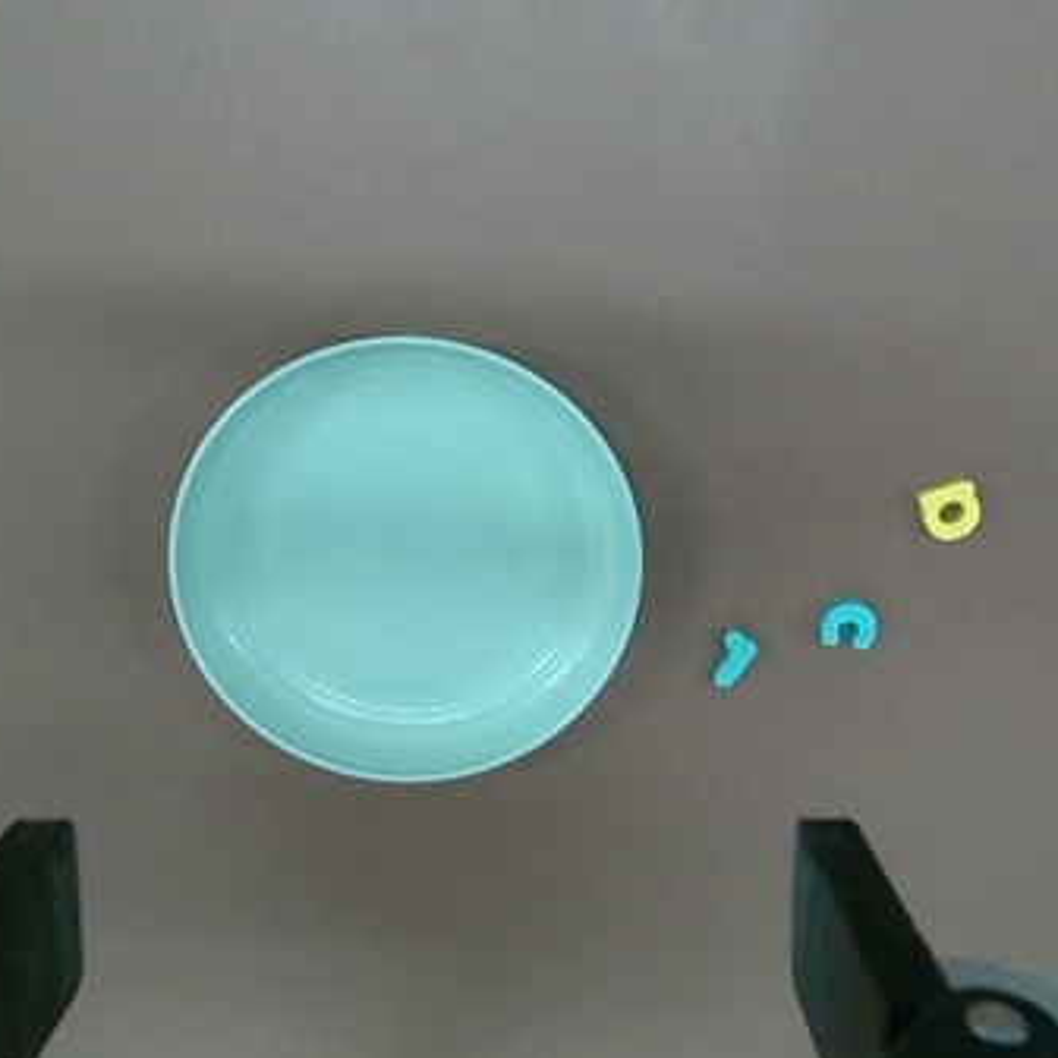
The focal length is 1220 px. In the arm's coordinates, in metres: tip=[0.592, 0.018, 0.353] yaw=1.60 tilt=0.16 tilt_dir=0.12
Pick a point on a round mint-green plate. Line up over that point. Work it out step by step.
Round mint-green plate: pixel (404, 527)
Going straight down, the gripper lands at: (478, 320)
Offset right in the image ≈ -0.034 m
Offset up in the image ≈ -0.090 m
Image right, in the arm's axes = (cos(yaw), sin(yaw)) = (cos(1.60), sin(1.60)) = (-0.029, 1.000)
Image up, in the arm's axes = (-sin(yaw), cos(yaw)) = (-1.000, -0.029)
Move = offset right · image right + offset up · image up = -0.034 · (-0.029, 1.000) + (-0.090) · (-1.000, -0.029) = (0.091, -0.031) m
New position = tip + move = (0.592, 0.018) + (0.091, -0.031) = (0.683, -0.013) m
Length of the move = √(0.091² + (-0.031)²) = 0.096 m
Lined up already (within 0.02 m)? 0.096 ≥ 0.02, so no
